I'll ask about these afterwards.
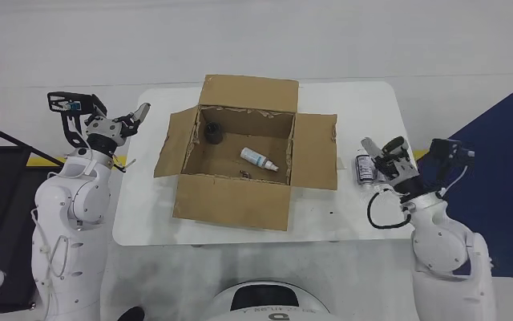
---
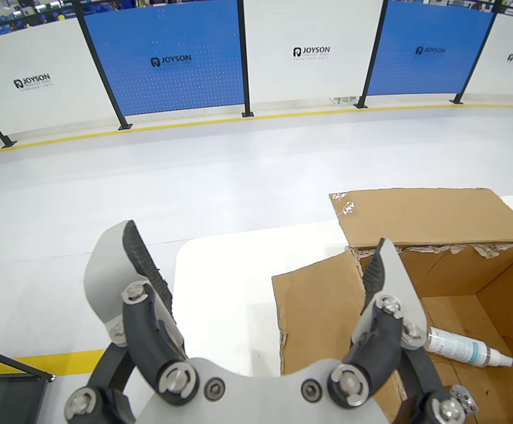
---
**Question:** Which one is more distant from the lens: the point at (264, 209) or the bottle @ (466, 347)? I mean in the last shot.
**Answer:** The point at (264, 209).

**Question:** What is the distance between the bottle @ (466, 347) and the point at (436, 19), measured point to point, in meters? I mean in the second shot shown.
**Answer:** About 3.5 metres.

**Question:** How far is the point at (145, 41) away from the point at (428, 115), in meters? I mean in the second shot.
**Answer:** About 3.2 metres.

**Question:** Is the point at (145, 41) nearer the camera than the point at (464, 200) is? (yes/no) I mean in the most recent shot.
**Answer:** No.

